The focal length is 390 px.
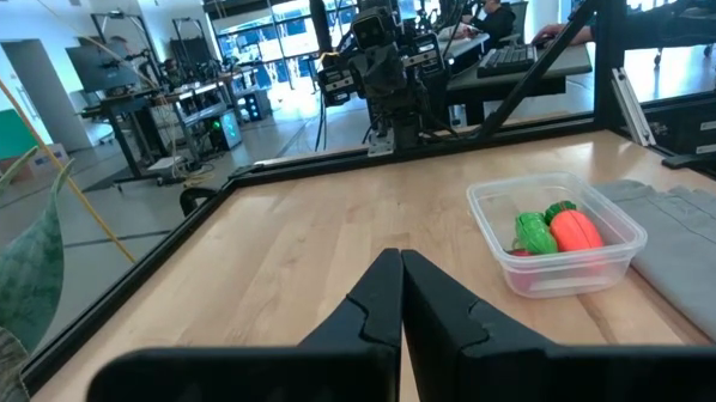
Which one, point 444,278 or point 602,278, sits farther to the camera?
point 602,278

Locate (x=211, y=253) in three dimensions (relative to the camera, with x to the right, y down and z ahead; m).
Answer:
(-0.207, 0.074, 0.552)

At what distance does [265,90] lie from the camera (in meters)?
4.852

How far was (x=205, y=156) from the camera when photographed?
14.620ft

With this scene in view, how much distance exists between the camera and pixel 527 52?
1109 mm

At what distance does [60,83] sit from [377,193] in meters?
5.623

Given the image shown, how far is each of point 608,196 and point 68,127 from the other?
19.789ft

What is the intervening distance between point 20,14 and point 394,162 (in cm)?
570.1

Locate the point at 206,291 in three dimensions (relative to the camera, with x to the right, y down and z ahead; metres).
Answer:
(-0.179, 0.107, 0.460)

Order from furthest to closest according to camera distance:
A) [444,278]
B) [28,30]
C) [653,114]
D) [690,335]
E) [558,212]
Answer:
[28,30] > [653,114] > [558,212] > [690,335] > [444,278]

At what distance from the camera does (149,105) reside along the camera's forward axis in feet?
12.922

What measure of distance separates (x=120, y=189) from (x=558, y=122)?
4559mm

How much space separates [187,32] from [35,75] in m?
1.859

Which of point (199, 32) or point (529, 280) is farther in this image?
point (199, 32)

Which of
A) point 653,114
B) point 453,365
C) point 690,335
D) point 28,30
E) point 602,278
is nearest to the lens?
point 453,365

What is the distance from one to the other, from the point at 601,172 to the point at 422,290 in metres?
0.571

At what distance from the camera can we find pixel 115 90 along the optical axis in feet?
12.548

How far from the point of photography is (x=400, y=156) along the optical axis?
0.745m

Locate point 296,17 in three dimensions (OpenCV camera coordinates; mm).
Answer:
(-719, -2147, 4535)

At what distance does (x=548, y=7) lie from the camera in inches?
162.09

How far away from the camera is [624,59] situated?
2.078 feet

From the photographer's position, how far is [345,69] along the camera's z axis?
0.580 m

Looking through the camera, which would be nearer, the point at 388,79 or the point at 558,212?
the point at 558,212
